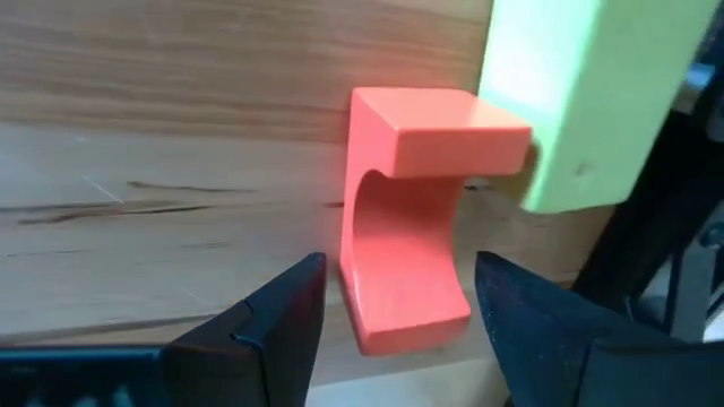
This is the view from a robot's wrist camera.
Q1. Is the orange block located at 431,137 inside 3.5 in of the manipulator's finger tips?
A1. yep

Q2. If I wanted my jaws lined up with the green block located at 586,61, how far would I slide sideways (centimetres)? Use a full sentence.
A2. The side-to-side move that centers the gripper on the green block located at 586,61 is 3 cm right.

